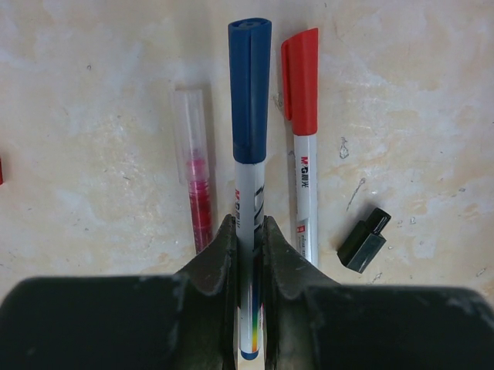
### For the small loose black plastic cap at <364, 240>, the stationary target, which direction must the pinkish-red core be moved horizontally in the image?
Right

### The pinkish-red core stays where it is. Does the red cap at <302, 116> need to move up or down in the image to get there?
Down

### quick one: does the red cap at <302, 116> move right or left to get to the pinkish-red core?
Left

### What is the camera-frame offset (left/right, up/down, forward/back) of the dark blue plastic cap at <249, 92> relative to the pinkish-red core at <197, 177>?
Right by 1.0 inches / up by 0.9 inches / back by 2.4 inches

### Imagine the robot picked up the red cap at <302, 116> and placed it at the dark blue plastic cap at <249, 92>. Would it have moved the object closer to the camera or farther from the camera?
Closer

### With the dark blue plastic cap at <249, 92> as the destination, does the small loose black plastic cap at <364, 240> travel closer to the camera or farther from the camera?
Closer

